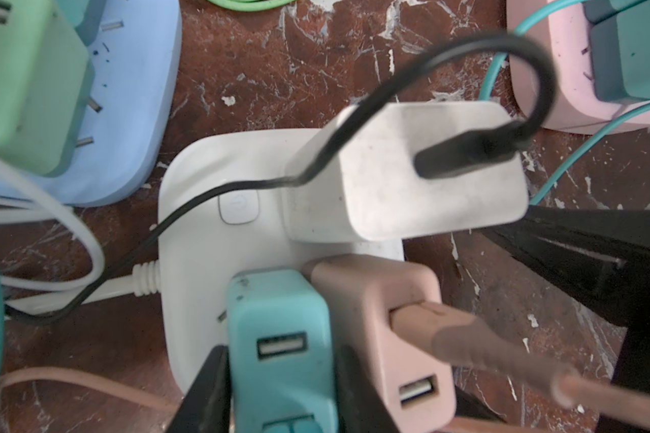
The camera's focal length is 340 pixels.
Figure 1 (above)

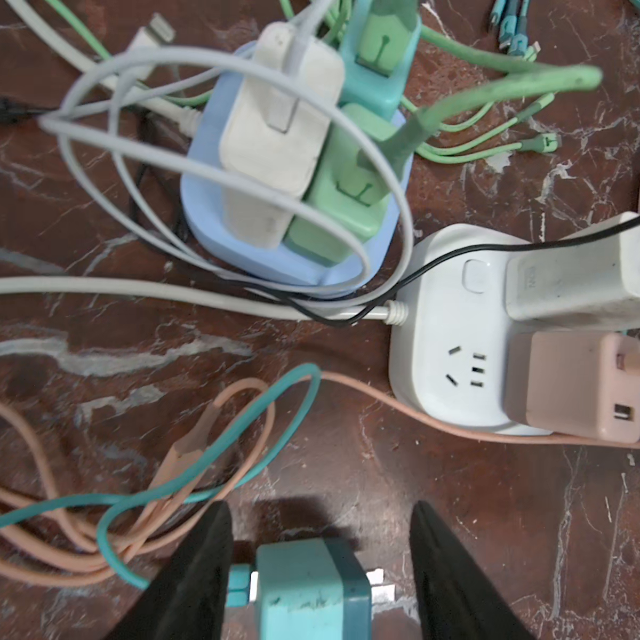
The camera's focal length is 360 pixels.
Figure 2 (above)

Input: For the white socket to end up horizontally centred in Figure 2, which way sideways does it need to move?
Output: Left
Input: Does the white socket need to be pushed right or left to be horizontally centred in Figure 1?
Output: Right
